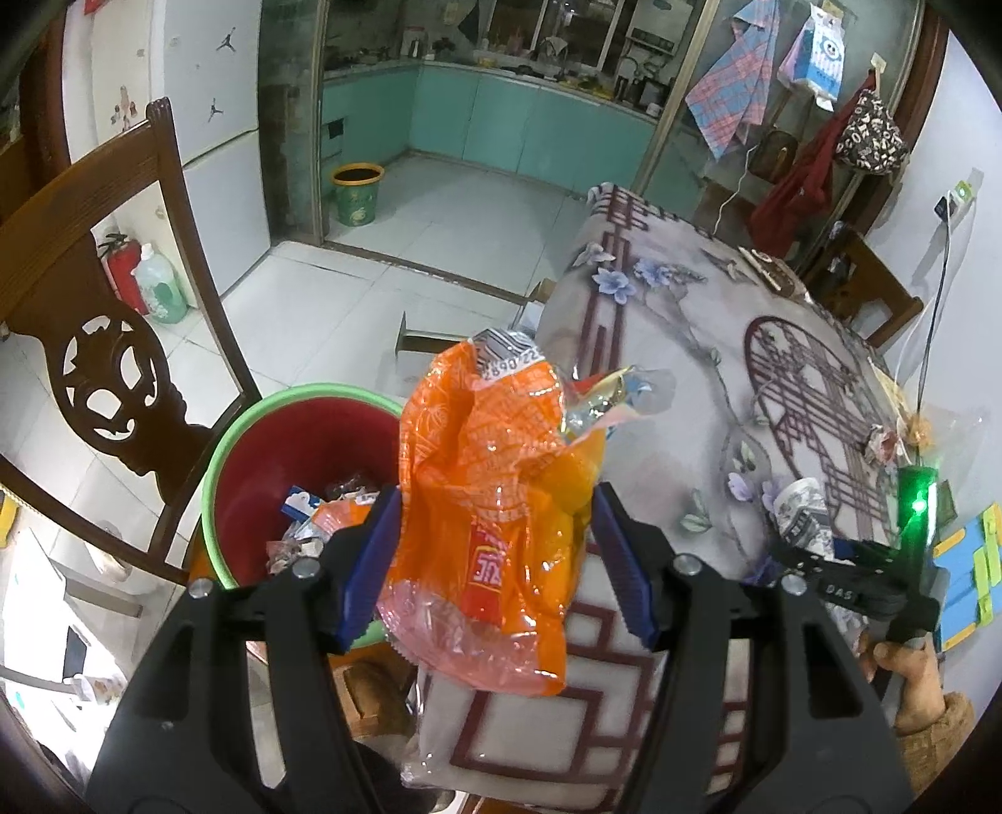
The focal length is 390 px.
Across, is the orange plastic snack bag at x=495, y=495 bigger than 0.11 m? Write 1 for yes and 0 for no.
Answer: 0
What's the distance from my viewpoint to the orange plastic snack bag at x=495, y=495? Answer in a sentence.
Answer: From the viewpoint of this photo, the orange plastic snack bag at x=495, y=495 is 9 cm away.
